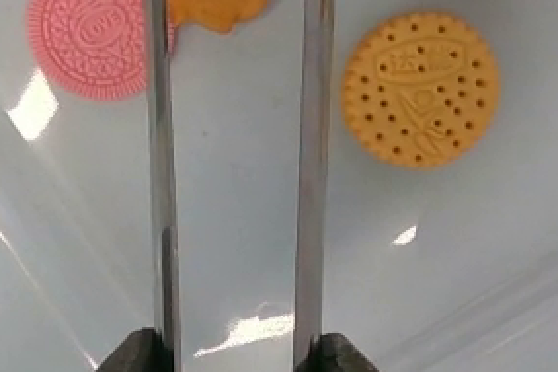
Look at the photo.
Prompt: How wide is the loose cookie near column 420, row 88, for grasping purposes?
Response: 4.8 centimetres.

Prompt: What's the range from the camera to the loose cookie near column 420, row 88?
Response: 23.4 centimetres.

